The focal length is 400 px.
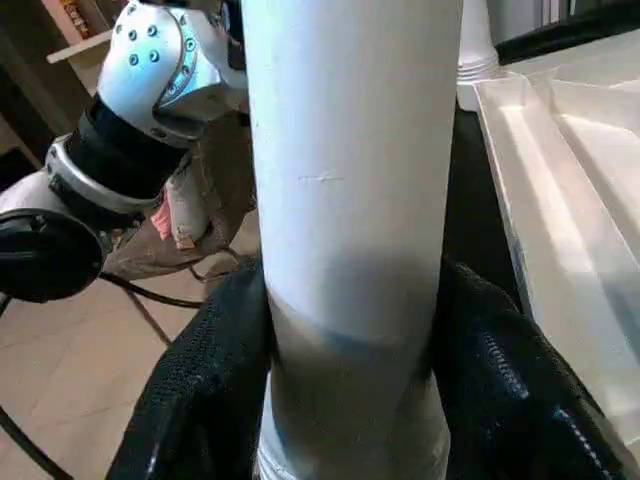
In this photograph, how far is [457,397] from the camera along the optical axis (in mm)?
77

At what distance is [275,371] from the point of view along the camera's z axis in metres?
0.090

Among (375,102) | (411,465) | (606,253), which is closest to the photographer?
(375,102)

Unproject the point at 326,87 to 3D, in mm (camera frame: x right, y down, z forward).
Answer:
(1, -24, 61)

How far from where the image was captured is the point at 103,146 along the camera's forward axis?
0.794 feet

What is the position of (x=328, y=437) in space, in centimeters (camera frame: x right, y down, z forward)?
(0.1, 4.3, 8.6)

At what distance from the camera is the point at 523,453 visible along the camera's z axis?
2.46 inches

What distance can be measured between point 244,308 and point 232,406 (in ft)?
0.065

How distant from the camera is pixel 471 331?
7.5 centimetres

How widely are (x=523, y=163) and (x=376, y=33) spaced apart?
0.328 meters

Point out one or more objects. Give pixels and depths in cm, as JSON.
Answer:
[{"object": "tube", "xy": [345, 200], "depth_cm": 6.7}]

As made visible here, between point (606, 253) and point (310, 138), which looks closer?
point (310, 138)

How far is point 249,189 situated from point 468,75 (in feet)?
2.181

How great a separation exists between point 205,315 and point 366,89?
0.051 m

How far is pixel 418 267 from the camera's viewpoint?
75 millimetres

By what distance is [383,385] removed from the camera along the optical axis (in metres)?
0.082

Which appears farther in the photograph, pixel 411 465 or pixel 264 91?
pixel 411 465

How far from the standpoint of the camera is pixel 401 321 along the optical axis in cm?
7.7
